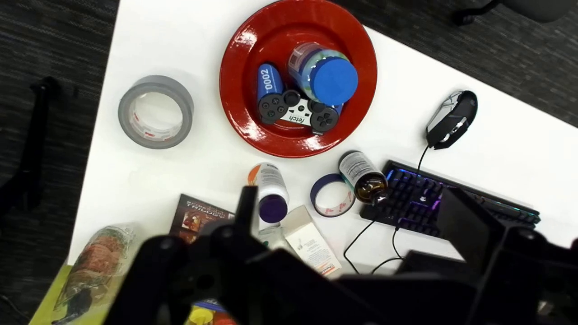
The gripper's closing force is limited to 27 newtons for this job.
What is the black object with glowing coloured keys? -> a computer keyboard
Could you check if the grey tape roll at column 183, row 108 is closer to the camera than 100 cm? -> Yes.
Need depth of the brown bottle at column 361, row 176 from the camera. Answer in cm. -> 55.7 cm.
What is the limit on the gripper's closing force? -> 27 newtons
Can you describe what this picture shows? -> A white table seen from above holds a red plate with a blue-lidded jar and a small controller, along with tape rolls, bottles, a keyboard and a mouse, with dark gripper parts in the foreground.
Tell me the distance from the camera to point column 146, row 230. Answer in cm. -> 61.5 cm.
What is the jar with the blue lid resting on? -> a red plate
I'd like the distance from the camera to the blue tape roll at column 323, row 183. Answer in cm. -> 63.9 cm.
